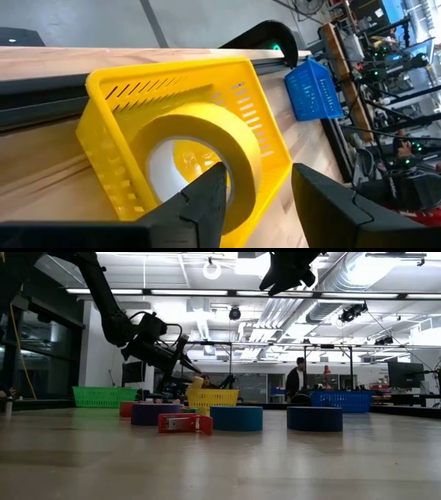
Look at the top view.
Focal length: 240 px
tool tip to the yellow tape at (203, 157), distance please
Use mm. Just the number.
104
